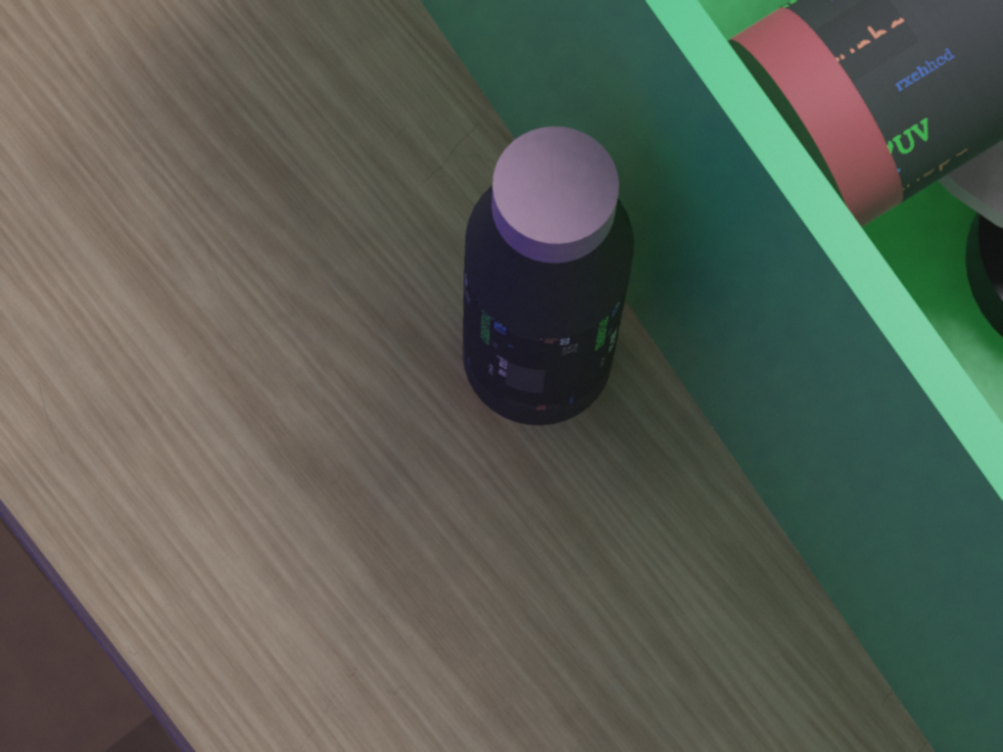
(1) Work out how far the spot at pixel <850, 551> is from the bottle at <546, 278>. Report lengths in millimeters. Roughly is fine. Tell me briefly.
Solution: roughly 113 mm
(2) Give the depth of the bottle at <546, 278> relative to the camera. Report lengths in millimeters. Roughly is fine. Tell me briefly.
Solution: Depth: 634 mm.
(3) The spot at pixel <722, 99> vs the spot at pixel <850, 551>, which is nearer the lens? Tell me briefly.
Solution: The spot at pixel <722, 99>.
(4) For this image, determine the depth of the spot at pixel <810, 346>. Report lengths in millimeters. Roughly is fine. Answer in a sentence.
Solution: I'd say 611 mm.
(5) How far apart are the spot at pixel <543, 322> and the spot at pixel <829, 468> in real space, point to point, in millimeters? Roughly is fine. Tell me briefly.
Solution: 80 mm or so.
